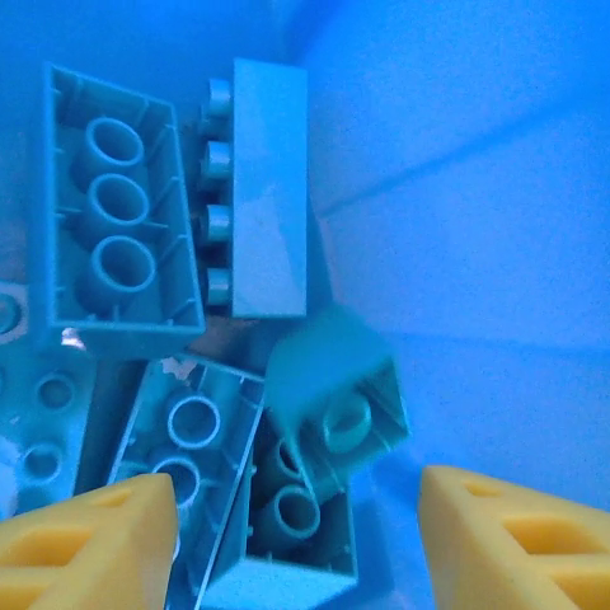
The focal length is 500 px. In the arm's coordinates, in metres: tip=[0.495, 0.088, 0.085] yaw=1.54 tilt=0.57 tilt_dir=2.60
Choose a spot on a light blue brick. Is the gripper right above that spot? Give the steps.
Light blue brick: at (14, 406)
Spot straight below the gripper: (255, 451)
Offset right in the image ≈ -0.056 m
Offset up in the image ≈ 0.014 m
Image right, in the arm's axes = (cos(yaw), sin(yaw)) = (cos(1.54), sin(1.54)) = (0.031, 1.000)
Image up, in the arm's axes = (-sin(yaw), cos(yaw)) = (-1.000, 0.031)
Move = offset right * image right + offset up * image up = -0.056 * (0.031, 1.000) + 0.014 * (-1.000, 0.031) = (-0.016, -0.056) m
New position = tip + move = (0.495, 0.088) + (-0.016, -0.056) = (0.479, 0.032) m
Length of the move = sqrt((-0.016)^2 + (-0.056)^2) = 0.058 m
Lined up (within 0.02 m)? 0.058 >= 0.02, so no
